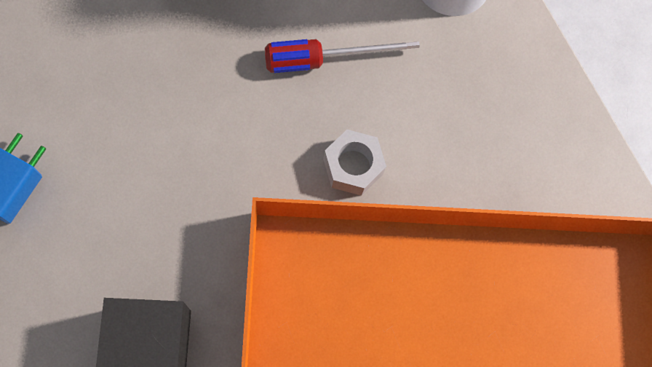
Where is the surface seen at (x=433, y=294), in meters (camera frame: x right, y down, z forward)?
(0.074, 0.077, 0.557)

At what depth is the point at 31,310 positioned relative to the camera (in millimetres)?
541

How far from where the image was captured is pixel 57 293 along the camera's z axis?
545 mm

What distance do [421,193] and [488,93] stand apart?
0.095 m

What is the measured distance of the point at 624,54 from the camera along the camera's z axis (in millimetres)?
1603

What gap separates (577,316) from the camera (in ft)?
1.835

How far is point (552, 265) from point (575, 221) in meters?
0.038

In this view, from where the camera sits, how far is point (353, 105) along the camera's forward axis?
1.951ft

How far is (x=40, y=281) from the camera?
546 millimetres

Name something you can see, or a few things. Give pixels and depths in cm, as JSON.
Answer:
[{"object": "screwdriver", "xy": [314, 54], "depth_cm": 58.1}, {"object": "plug", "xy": [16, 180], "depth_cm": 53.9}, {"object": "nut", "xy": [362, 146], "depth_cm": 57.2}]

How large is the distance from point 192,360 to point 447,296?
179 millimetres

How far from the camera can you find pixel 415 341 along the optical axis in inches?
21.57

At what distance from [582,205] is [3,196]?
1.324ft

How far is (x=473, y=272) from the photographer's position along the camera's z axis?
0.563m

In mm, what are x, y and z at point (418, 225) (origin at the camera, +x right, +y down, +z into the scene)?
(66, 30, 570)

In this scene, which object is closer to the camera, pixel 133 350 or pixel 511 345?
pixel 133 350

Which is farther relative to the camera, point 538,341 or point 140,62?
point 140,62

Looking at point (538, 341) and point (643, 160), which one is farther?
point (643, 160)
